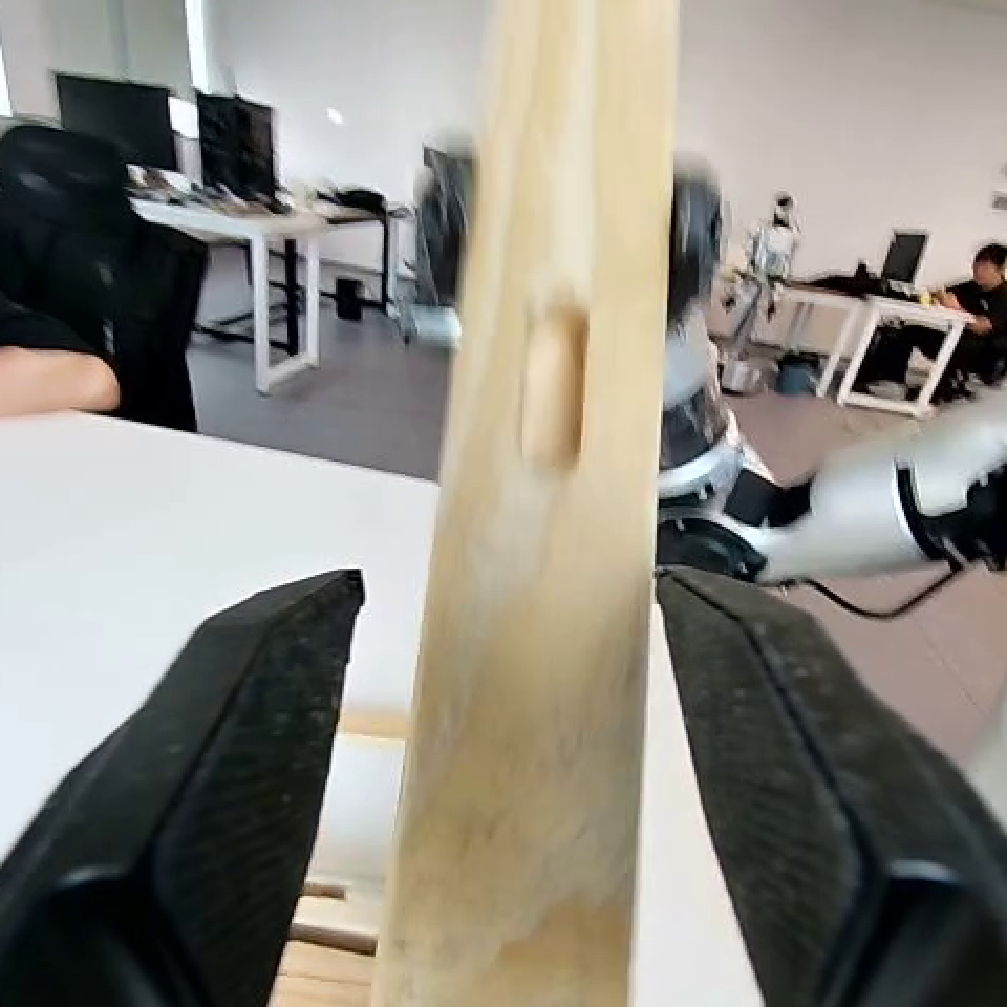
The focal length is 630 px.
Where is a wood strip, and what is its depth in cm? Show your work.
Position in the image: (510, 882)
Endpoints: (440, 497), (654, 511)
Apparent size = sqrt((654 - 440)^2 + (511 - 497)^2) = 214 px
Actual size: about 3.3 cm
Distance from the camera = focal length * actual size / apparent size = 630 * 3.3 / 214 = 9.7 cm
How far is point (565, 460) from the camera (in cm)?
9.8
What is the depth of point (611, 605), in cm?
9.6
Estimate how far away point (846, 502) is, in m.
0.341
